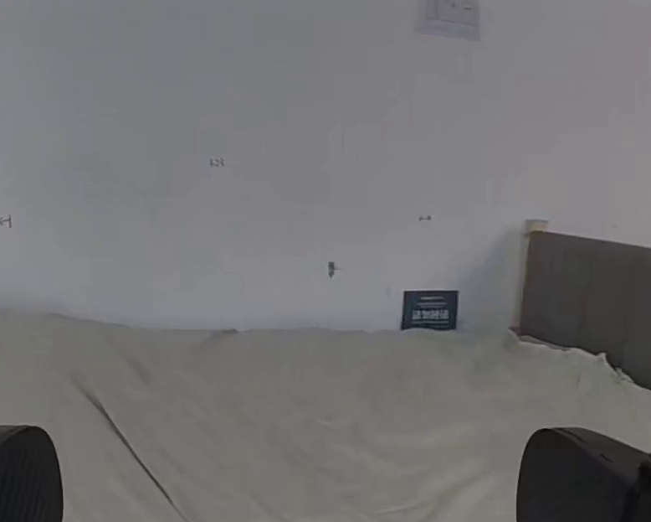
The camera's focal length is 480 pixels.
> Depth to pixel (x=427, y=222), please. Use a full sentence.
Measured from the camera, pixel (x=427, y=222) is 139.4 cm away.
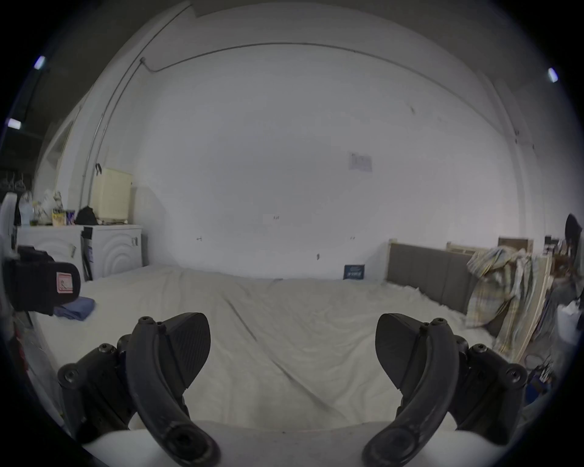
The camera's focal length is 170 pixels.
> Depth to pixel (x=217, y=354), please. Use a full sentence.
Measured from the camera, pixel (x=217, y=354) is 39.8 cm away.
